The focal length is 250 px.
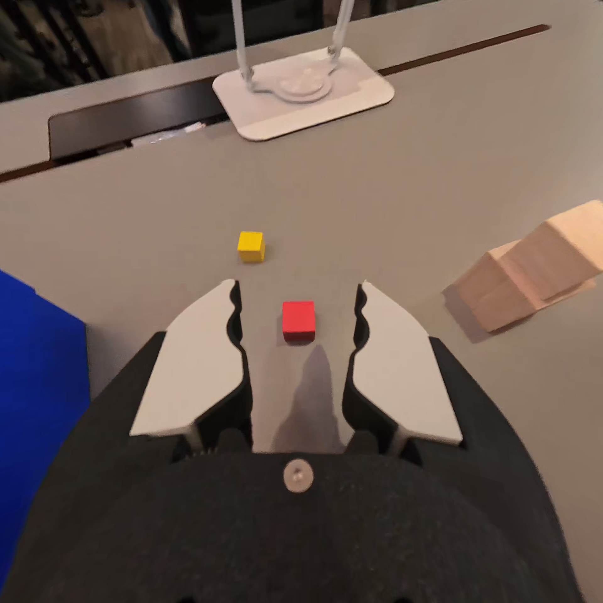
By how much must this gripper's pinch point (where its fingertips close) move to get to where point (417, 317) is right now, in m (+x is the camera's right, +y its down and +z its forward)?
(0.101, 0.023, 0.074)

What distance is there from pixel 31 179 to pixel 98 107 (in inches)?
5.69

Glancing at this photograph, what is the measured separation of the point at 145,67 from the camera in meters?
1.791

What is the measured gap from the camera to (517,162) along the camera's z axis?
29.4cm

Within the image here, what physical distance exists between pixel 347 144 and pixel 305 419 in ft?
1.024

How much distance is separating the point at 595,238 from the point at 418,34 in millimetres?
504

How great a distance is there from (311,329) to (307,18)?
4.001 feet

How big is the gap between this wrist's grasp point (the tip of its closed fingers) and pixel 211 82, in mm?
411

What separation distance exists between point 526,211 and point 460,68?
27.8cm

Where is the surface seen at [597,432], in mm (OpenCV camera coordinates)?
(209, 93, 178)

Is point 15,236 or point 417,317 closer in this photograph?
point 417,317

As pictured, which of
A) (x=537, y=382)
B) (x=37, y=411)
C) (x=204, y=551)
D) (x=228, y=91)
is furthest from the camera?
(x=228, y=91)

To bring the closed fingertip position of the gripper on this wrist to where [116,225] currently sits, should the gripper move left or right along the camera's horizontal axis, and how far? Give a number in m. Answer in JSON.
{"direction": "left", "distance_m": 0.192}

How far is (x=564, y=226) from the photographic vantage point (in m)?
0.145

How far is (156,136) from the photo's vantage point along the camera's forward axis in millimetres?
329

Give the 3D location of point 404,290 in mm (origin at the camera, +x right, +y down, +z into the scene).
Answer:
(93, -9, 228)

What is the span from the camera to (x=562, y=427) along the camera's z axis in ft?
0.593

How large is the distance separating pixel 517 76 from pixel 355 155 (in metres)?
0.297

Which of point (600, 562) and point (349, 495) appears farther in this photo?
point (600, 562)

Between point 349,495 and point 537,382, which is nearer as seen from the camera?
point 349,495

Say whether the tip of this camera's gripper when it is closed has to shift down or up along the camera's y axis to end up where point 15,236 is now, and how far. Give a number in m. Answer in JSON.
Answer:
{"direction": "up", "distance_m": 0.057}

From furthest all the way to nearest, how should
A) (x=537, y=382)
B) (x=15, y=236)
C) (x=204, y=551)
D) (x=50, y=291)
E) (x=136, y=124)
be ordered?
(x=136, y=124) > (x=15, y=236) > (x=50, y=291) > (x=537, y=382) > (x=204, y=551)

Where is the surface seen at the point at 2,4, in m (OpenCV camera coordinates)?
(-1.271, -1.264, 1.077)

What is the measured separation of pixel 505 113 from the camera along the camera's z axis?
0.332 metres

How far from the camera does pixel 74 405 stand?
17.4cm

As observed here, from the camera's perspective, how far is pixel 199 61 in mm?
401

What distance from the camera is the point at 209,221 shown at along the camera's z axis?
0.264 metres
